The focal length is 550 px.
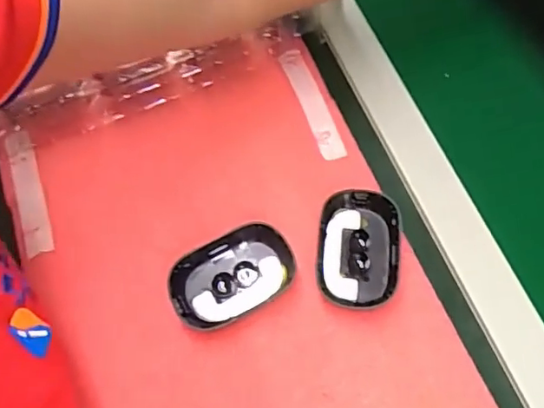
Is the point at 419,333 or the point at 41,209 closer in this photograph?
the point at 419,333

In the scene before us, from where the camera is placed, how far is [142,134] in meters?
0.48

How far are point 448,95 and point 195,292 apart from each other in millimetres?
298

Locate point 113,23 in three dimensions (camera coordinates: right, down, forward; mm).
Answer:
(-90, -102, 320)

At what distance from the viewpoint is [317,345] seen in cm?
38.4

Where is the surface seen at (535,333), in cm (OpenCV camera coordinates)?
(18.8, 9.3, 38.4)

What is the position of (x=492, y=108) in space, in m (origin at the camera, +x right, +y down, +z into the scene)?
(0.206, -0.089, 0.506)

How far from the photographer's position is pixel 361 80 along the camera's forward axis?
1.563ft

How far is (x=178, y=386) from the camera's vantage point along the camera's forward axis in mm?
377

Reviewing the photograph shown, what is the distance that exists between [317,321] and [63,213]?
215 millimetres

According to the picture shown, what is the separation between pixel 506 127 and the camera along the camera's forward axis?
1.666 ft

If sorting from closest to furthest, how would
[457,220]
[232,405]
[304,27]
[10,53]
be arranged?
[10,53] → [232,405] → [457,220] → [304,27]

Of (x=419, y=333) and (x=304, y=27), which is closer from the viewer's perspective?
(x=419, y=333)

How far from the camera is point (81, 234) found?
434mm

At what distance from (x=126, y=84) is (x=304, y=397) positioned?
0.28 meters

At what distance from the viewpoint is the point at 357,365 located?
37.7 cm

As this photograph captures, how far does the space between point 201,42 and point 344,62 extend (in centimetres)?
16.6

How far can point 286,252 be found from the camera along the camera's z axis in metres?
0.40

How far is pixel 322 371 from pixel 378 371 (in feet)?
0.13

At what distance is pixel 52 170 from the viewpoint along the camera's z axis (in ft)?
1.52

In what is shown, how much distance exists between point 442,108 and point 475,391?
26.6 centimetres

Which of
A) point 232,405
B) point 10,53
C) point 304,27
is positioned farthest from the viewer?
point 304,27

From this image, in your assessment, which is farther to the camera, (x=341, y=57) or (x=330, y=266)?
(x=341, y=57)
